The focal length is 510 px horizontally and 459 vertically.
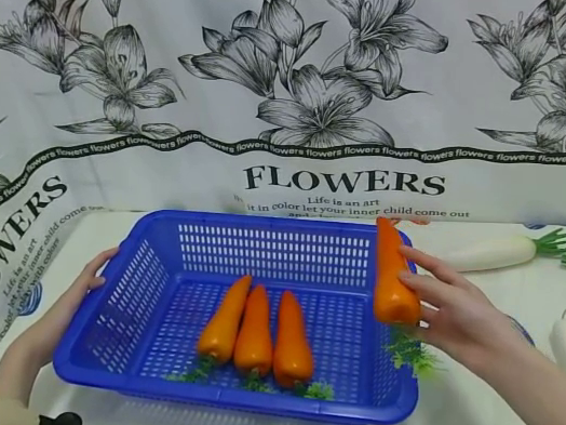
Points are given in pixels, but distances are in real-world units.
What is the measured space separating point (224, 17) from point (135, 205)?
38.2 centimetres

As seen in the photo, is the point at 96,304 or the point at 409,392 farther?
the point at 96,304

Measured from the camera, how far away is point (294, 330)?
589 mm

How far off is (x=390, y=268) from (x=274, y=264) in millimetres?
236

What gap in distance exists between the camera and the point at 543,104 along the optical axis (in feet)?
2.06

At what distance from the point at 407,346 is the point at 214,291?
13.31 inches

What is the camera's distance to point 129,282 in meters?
0.61

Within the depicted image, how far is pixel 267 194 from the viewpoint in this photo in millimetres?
793

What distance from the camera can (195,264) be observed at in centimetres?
69.8

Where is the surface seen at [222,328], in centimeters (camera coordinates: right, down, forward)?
(-7.0, 14.9, 59.3)

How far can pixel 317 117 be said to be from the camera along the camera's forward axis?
0.67 meters

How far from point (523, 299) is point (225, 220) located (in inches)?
15.63

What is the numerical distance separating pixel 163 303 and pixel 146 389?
8.02 inches

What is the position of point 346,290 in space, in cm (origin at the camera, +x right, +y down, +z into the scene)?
(8.5, 11.4, 68.0)

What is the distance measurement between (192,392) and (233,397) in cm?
3.8

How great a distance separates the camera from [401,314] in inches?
17.57

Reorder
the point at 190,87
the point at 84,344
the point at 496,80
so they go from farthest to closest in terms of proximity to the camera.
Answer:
the point at 190,87, the point at 496,80, the point at 84,344

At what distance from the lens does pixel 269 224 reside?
65.1cm

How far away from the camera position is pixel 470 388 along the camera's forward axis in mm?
547

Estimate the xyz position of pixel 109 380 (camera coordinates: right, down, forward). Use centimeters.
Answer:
(-16.0, 17.1, 47.3)

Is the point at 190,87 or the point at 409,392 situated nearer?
the point at 409,392

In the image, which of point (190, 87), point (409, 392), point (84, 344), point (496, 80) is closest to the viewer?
point (409, 392)
